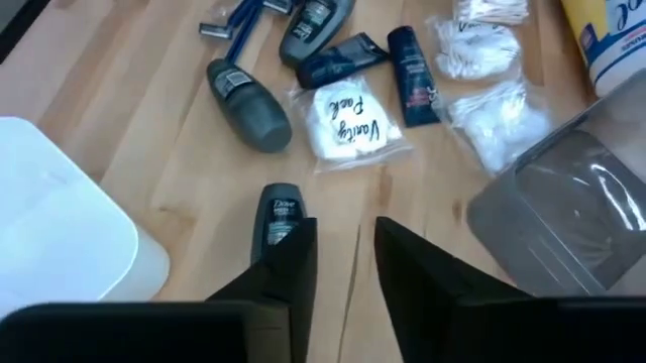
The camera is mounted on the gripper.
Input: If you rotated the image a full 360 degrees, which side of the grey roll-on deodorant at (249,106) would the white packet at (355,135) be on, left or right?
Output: right
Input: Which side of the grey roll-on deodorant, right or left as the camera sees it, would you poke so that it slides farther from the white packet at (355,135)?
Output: right
